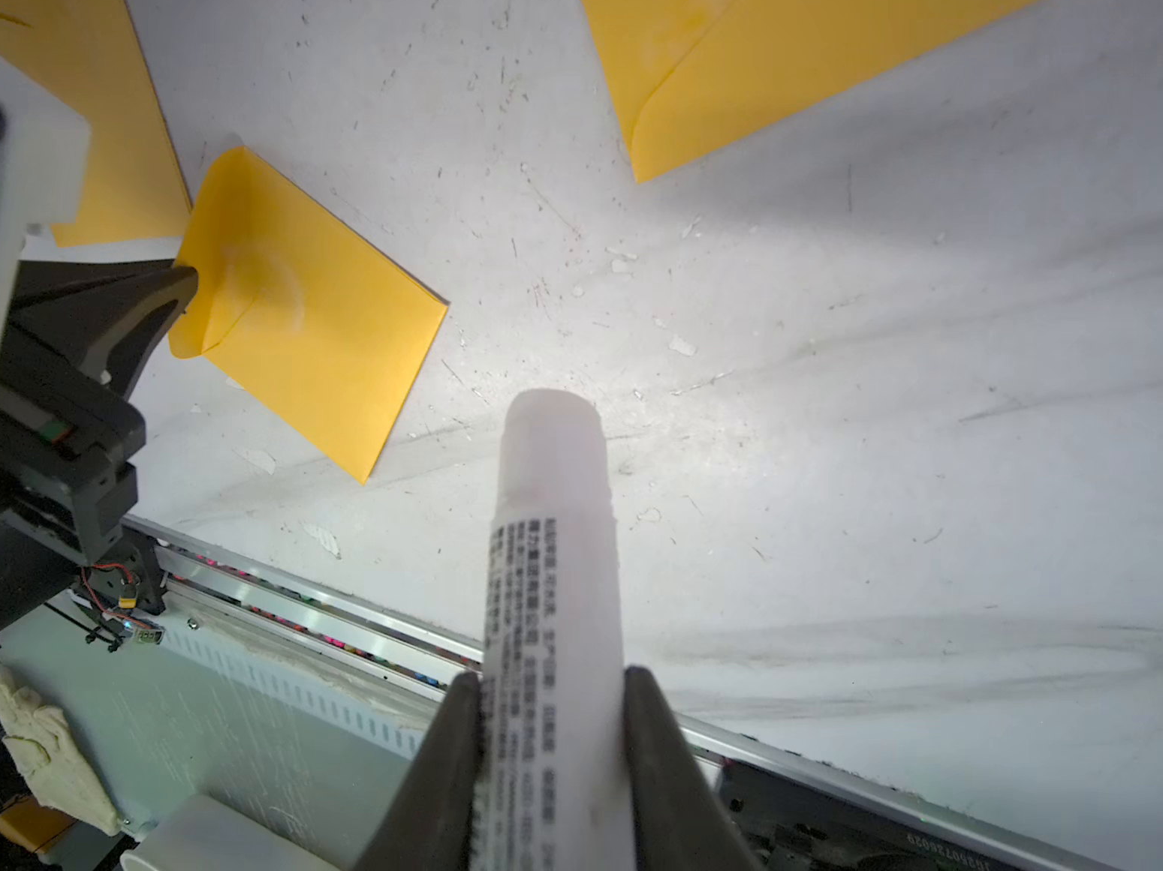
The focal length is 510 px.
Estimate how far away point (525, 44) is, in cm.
16.8
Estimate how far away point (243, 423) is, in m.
0.29
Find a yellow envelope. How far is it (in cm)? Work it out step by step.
Position in the image: (308, 316)
Edges: (186, 234), (410, 387)
Span in the image = √((410 − 186)² + (387 − 234)²) = 271 px
Physical span ≈ 11.7 cm
Distance = focal length × physical span / span in the image = 510 × 11.7 / 271 = 22.0 cm
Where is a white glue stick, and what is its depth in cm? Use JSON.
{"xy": [553, 782], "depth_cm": 6.9}
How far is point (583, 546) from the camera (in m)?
0.09
